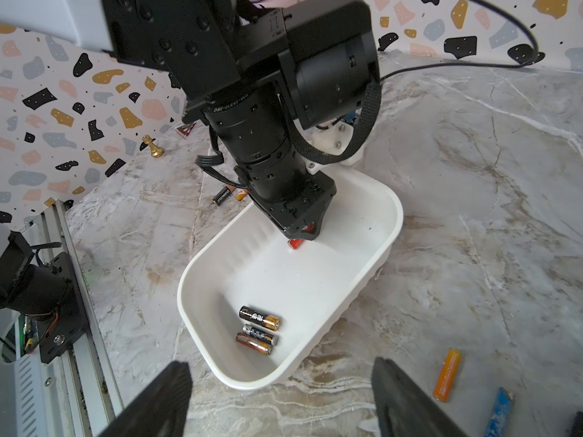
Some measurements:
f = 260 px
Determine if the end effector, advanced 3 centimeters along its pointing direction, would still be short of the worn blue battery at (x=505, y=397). yes
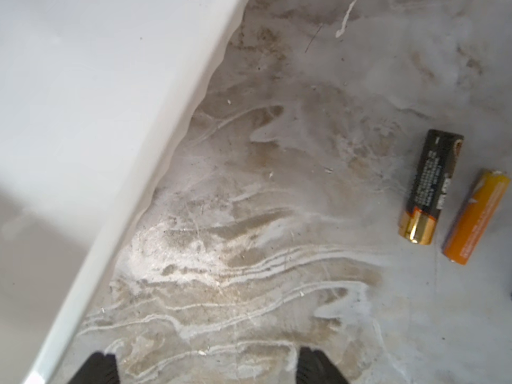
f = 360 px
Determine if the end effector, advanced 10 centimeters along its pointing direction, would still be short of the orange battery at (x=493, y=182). no
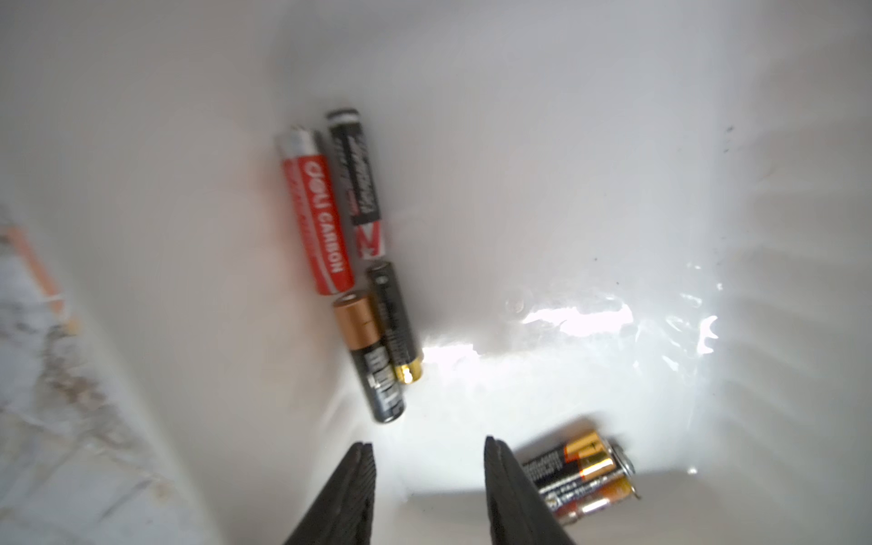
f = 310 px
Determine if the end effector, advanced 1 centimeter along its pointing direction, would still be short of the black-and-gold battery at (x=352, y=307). yes
